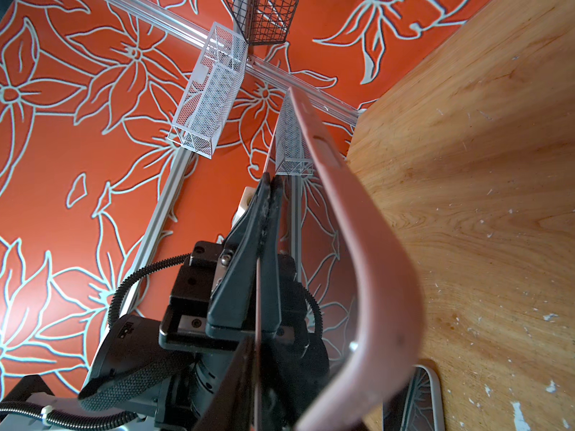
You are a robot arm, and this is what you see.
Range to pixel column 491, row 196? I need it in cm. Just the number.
26.4
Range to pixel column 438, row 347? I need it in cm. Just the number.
26.3
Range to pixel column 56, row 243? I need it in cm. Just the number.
55.6
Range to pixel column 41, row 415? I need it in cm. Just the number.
22.4
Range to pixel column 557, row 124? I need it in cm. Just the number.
22.8
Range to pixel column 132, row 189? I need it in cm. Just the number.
60.4
